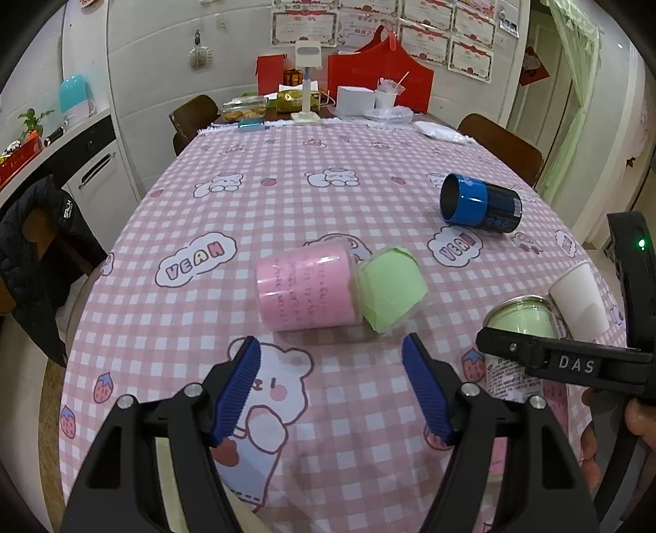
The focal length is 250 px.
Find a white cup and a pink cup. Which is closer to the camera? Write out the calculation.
White cup: at (386, 101), depth ≈ 64.9 cm
Pink cup: at (306, 287), depth ≈ 16.2 cm
Comparison: 16.2 < 64.9
Closer: pink cup
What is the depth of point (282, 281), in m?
0.16
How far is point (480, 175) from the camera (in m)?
0.45
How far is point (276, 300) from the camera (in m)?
0.16
